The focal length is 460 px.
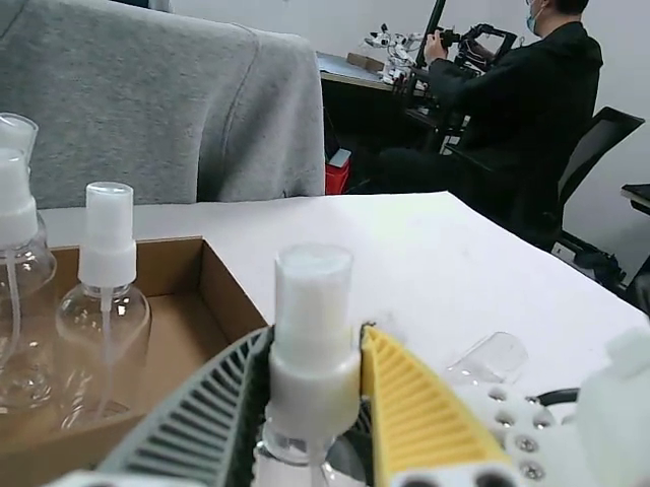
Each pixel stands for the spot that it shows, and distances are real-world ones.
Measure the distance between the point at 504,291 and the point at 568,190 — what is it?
5.596 ft

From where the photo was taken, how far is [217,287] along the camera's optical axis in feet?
1.167

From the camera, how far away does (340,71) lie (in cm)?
221.7

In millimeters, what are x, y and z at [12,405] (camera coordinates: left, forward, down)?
(176, 257, 90)

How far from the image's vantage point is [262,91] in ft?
1.691

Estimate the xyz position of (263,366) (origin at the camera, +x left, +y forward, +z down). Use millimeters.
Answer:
(15, 114, 30)

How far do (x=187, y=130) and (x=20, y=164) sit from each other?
0.280 metres

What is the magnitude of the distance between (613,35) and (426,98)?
0.984 metres

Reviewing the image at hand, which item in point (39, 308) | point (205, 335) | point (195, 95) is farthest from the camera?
point (195, 95)

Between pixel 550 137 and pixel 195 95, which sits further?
pixel 550 137

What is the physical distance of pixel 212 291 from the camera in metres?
0.364

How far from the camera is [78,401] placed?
23.7 centimetres

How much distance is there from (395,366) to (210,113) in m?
0.442

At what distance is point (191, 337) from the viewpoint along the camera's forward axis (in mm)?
341

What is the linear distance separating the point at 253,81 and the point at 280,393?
44.8cm

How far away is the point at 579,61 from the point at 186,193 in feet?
5.375

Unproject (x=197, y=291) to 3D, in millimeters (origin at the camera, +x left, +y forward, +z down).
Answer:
(109, 389, 40)

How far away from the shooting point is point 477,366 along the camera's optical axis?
0.396 m

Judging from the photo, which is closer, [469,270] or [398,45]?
[469,270]

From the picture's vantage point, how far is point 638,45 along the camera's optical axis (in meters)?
2.172

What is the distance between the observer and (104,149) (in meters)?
0.439

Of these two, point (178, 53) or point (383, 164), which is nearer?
point (178, 53)

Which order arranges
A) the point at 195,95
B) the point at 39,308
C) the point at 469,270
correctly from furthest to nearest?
the point at 469,270 > the point at 195,95 > the point at 39,308
